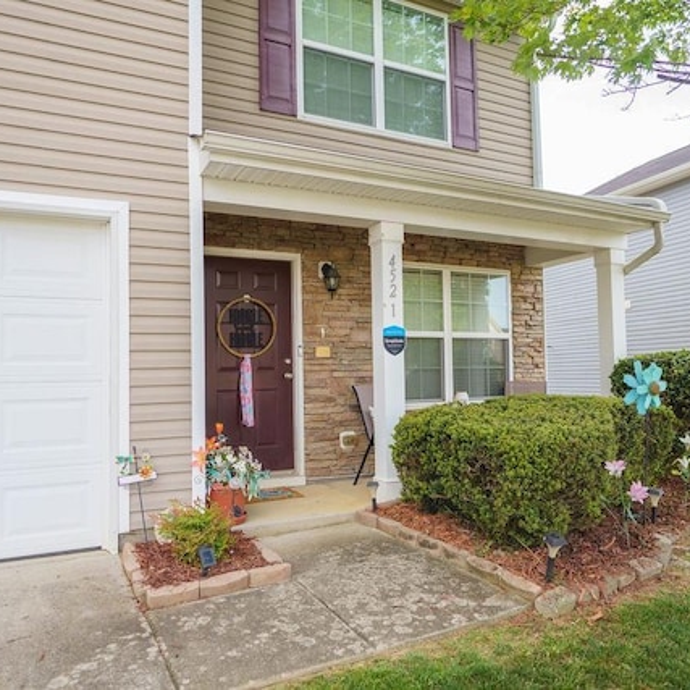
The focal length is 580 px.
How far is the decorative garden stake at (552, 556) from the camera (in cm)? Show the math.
Edge pixels: (552, 533), (552, 581)
Real size ≈ 26.0 cm
Apparent size = 581 - 533 = 48 px
Distance = focal length * real size / apparent size = 580 * 26.0 / 48 = 314.2 cm
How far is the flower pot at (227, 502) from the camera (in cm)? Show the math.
Edge pixels: (232, 487), (232, 524)
Real size ≈ 25.6 cm
Apparent size = 524 - 487 = 37 px
Distance = focal length * real size / apparent size = 580 * 25.6 / 37 = 401.3 cm
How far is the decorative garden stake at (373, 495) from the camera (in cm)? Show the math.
Edge pixels: (372, 479), (372, 511)
Real size ≈ 24.1 cm
Apparent size = 511 - 479 = 32 px
Distance = focal length * real size / apparent size = 580 * 24.1 / 32 = 436.8 cm
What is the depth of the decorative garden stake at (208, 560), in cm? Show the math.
Edge pixels: (205, 544), (210, 575)
Real size ≈ 17.0 cm
Apparent size = sqrt((210 - 205)^2 + (575 - 544)^2) = 31 px
Distance = focal length * real size / apparent size = 580 * 17.0 / 31 = 318.1 cm
